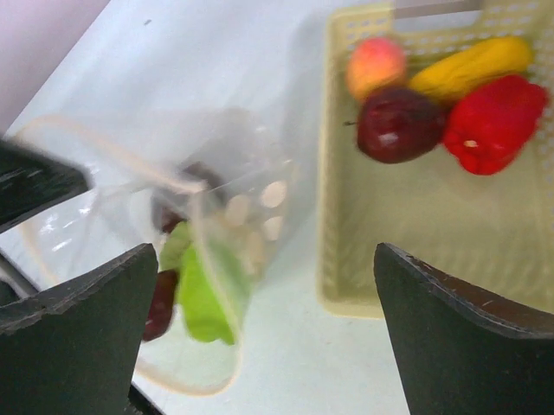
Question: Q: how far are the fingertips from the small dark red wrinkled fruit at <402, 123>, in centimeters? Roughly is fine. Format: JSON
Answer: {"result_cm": 24}

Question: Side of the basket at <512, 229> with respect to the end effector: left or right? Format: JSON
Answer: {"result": "right"}

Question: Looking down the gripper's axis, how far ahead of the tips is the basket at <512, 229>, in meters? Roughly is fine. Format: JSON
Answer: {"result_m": 0.13}

